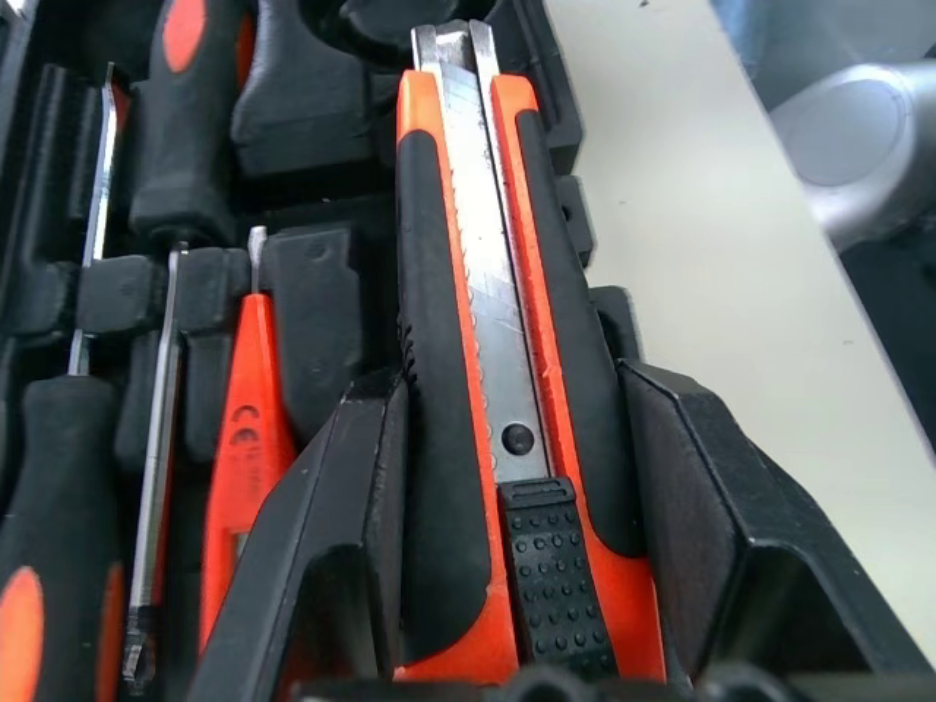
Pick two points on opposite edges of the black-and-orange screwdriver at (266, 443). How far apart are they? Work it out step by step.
True size ≈ 1.4 cm
Edges: (220, 436), (292, 447)
Apparent size = √((292 − 220)² + (447 − 436)²) = 73 px
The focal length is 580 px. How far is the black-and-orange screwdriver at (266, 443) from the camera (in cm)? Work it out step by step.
Distance from the camera = focal length × true size ÷ apparent size = 580 × 1.4 ÷ 73 = 11.1 cm
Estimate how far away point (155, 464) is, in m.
0.116
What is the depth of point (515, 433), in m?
0.088
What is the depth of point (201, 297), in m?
0.126
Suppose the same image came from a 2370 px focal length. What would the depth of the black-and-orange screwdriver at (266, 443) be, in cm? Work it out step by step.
Distance from the camera = focal length × true size ÷ apparent size = 2370 × 1.4 ÷ 73 = 45.5 cm
